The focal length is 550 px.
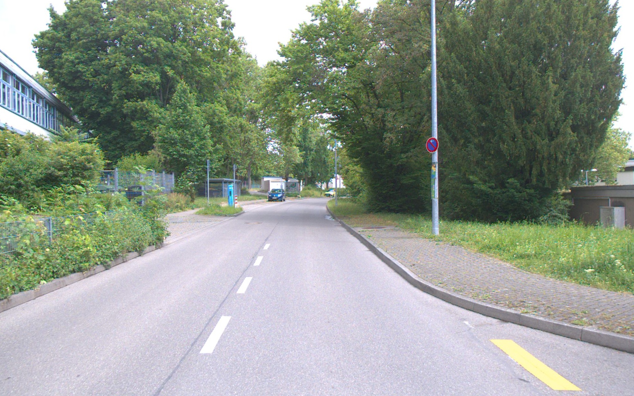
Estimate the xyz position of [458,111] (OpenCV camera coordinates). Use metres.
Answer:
(4.77, -2.79, 18.65)

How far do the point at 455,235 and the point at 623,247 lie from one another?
20.2 ft

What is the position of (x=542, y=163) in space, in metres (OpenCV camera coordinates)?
(7.25, -1.07, 17.80)

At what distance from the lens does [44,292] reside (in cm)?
788

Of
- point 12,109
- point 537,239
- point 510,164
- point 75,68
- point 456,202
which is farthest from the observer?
point 75,68

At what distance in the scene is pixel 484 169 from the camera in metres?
19.0

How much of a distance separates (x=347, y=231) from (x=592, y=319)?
14.8 m

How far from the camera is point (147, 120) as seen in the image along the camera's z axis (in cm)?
5697

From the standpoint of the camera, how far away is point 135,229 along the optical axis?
12238 millimetres

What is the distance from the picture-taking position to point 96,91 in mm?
49924

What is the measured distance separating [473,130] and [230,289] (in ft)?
40.8

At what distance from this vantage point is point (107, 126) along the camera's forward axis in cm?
5238

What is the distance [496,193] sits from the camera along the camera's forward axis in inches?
728

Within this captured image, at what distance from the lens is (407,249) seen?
13.0 metres

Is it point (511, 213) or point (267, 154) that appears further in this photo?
point (267, 154)

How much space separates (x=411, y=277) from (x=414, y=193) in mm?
20772

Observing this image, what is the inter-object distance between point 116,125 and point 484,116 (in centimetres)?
4193

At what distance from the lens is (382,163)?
30.2 meters

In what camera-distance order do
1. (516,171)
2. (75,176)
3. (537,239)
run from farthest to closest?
1. (75,176)
2. (516,171)
3. (537,239)

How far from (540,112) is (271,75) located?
15.5 meters

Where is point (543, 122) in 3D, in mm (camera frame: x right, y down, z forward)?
(7016, -2232, 17083)

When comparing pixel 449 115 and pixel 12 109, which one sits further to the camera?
pixel 12 109

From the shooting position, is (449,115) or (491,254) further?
(449,115)
